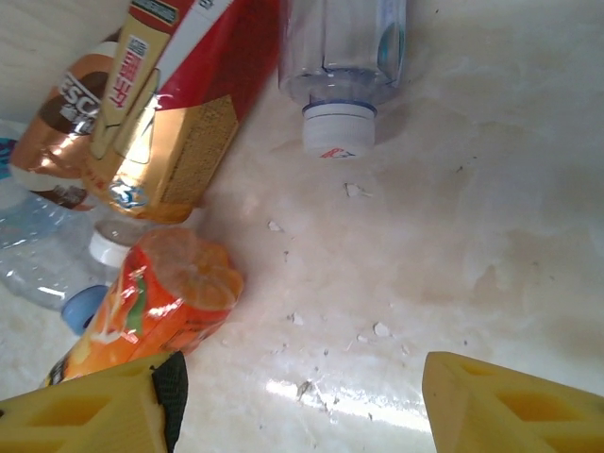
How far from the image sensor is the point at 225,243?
0.759 ft

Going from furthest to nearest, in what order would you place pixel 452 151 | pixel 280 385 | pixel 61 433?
pixel 280 385 → pixel 452 151 → pixel 61 433

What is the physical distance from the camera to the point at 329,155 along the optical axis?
0.561ft

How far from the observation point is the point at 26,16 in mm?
200

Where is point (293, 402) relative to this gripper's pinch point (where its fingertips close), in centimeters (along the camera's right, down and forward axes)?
(-0.6, 6.2, 11.6)

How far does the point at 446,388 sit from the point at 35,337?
14.79 inches

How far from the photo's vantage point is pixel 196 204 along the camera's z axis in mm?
242

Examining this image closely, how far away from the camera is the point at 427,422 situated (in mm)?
176

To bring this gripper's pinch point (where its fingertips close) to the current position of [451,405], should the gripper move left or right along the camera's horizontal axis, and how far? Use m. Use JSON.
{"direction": "right", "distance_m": 0.031}

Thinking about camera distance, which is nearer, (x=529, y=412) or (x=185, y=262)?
(x=529, y=412)

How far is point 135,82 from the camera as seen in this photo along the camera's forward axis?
17.5 centimetres

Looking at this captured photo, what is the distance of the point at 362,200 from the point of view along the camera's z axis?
19.1cm

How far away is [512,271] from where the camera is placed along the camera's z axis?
0.160 m

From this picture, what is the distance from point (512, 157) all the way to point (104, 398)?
0.170m

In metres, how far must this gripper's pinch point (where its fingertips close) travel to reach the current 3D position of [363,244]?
0.106

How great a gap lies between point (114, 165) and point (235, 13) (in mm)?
93

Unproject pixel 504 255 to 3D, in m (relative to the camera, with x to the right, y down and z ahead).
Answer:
(0.088, 0.011, 0.161)

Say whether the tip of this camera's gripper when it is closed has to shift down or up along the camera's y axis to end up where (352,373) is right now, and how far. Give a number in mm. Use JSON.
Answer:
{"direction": "down", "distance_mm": 39}

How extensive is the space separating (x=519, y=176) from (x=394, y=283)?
7.3 centimetres

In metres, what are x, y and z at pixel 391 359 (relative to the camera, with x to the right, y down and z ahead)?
(0.044, 0.064, 0.184)

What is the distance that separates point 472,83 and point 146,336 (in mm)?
195

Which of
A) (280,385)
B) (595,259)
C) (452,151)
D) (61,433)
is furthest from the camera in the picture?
(280,385)

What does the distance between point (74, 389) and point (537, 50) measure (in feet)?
0.651

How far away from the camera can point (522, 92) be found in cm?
15.8

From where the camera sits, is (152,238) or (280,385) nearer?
(152,238)

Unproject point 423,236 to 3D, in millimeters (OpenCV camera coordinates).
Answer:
(58, 3, 177)

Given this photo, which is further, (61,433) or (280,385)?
(280,385)
